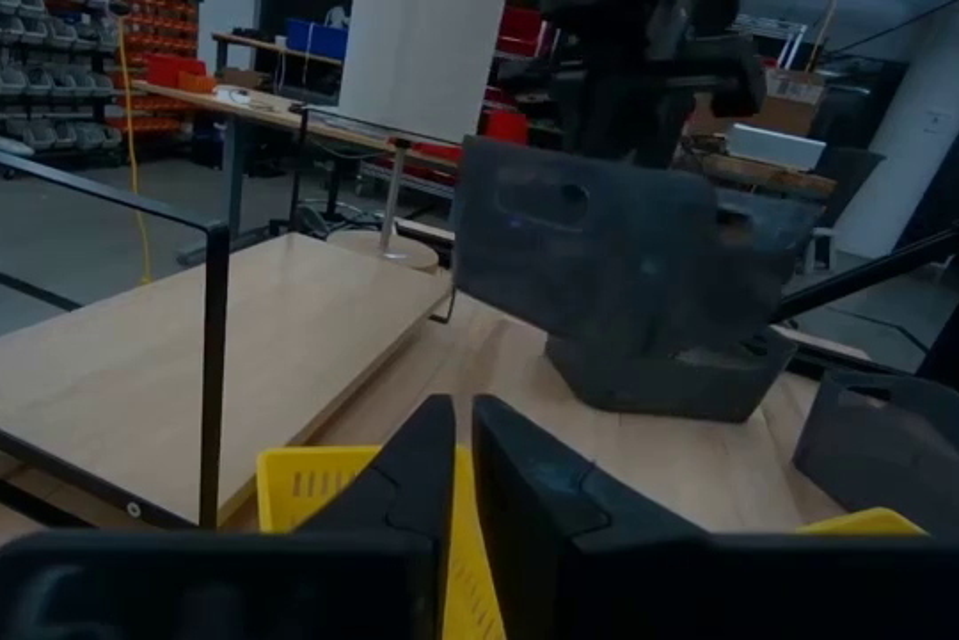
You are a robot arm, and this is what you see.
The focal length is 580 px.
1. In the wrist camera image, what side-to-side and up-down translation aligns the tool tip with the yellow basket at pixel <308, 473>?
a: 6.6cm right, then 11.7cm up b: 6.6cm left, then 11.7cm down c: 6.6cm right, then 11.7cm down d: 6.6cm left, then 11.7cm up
b
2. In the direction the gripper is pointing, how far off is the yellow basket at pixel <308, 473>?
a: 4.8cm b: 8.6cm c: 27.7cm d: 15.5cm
d
